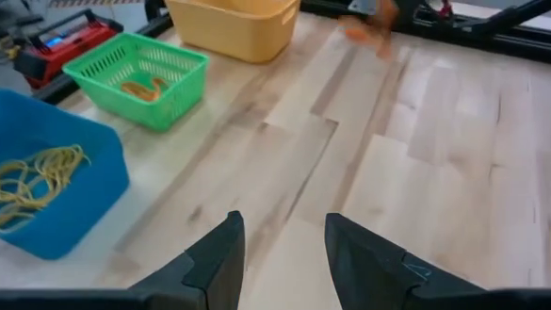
> The blue basket at (x=8, y=125): move left or right to align with the gripper?
right
> Should the gripper move up or down in the image if it needs to get closer to the small orange slotted plastic basket at (x=241, y=28)?
up
> To get to the small orange slotted plastic basket at (x=241, y=28) in this view, which way must the blue basket at (x=8, y=125) slide, left or right?
right
> Judging by the image, which way, down or up, should the small orange slotted plastic basket at (x=241, y=28) go to reach the blue basket at (x=8, y=125)?
down
> Hey, if I nudge the gripper 100 millimeters forward, are the fingertips going to end up short of the blue basket at (x=8, y=125)? Answer yes or no.
yes
